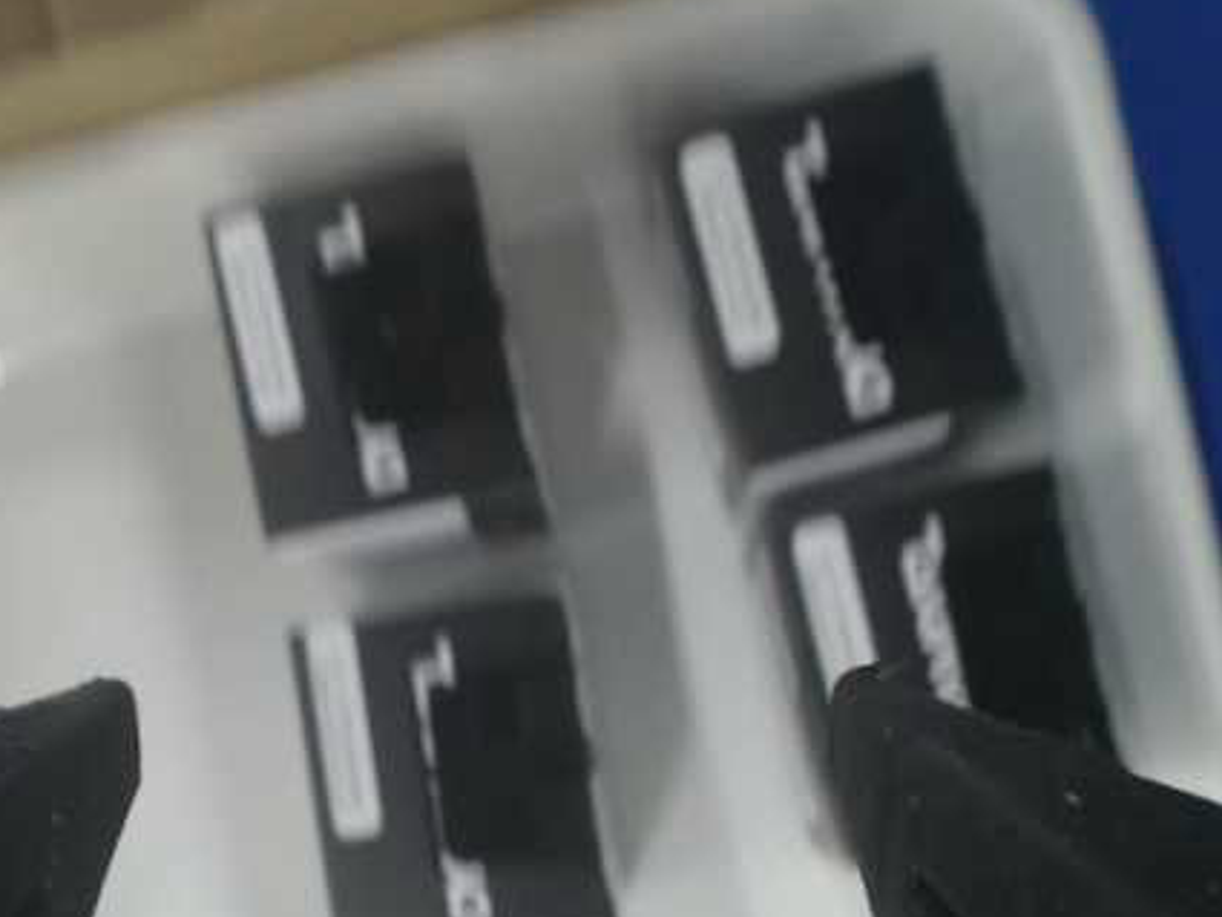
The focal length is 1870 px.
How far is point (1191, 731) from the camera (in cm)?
32.8
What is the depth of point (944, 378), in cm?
30.5
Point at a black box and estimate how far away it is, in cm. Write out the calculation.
Location: (438, 717)
Opposite edges: (317, 797), (590, 756)
Size in pixels = sqrt((590 - 317)^2 + (797 - 756)^2) = 276 px
True size ≈ 4.6 cm
Distance from the camera = focal length * true size / size in pixels = 1870 * 4.6 / 276 = 31.2 cm
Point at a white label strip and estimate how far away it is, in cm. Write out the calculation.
Location: (708, 162)
Opposite edges: (700, 138), (760, 363)
Size in pixels = sqrt((760 - 700)^2 + (363 - 138)^2) = 233 px
True size ≈ 3.9 cm
Distance from the camera = focal length * true size / size in pixels = 1870 * 3.9 / 233 = 31.3 cm
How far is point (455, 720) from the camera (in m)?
0.307
